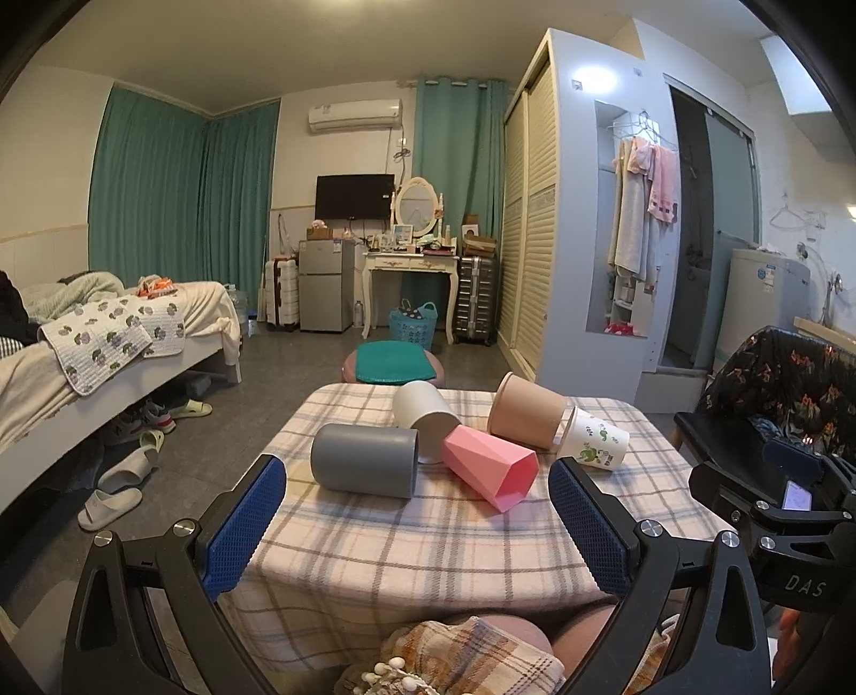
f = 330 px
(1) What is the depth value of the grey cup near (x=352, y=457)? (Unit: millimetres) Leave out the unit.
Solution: 302
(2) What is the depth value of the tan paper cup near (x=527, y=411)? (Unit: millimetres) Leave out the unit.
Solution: 393
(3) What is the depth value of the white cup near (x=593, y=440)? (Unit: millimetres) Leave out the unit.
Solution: 345
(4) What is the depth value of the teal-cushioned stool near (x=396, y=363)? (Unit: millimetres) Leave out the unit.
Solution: 838
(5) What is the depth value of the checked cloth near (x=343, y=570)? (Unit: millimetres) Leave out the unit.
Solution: 232
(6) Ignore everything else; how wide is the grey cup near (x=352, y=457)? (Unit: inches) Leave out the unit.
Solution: 2.7
